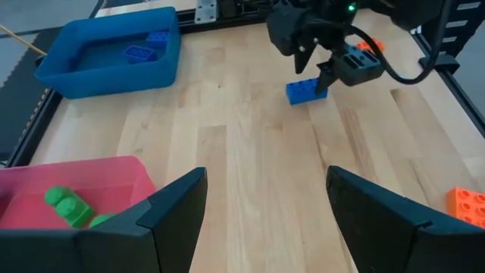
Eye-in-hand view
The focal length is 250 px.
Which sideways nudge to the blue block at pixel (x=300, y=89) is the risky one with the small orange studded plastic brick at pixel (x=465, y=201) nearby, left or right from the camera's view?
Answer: Right
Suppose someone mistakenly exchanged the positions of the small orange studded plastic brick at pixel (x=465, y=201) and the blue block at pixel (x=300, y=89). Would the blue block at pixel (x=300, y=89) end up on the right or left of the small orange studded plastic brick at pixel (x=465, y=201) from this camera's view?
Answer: Right
